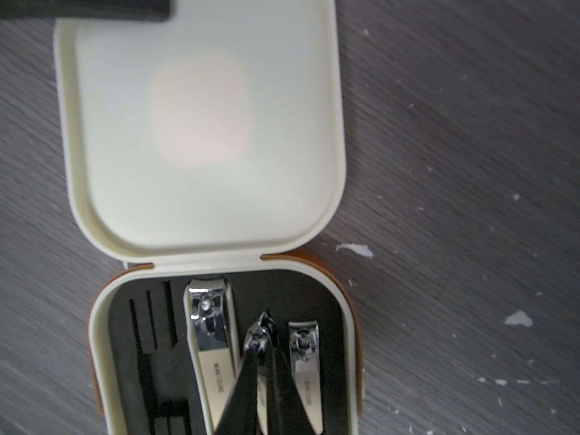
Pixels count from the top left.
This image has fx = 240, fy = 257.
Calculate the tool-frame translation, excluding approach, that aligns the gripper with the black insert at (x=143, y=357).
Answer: left: 54 millimetres; down: 6 millimetres
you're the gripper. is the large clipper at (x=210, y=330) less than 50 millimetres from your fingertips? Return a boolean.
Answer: true
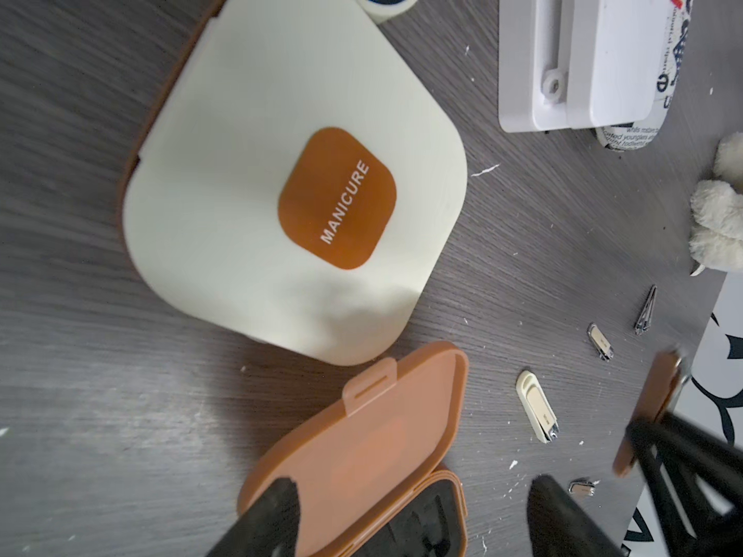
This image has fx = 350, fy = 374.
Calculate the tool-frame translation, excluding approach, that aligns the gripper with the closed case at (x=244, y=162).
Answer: left: 47 millimetres; up: 76 millimetres
